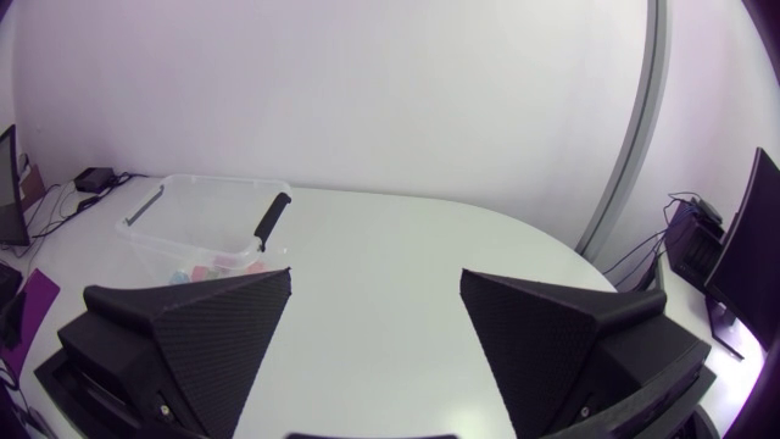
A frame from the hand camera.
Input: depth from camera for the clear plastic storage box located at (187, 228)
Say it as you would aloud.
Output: Forty-nine centimetres
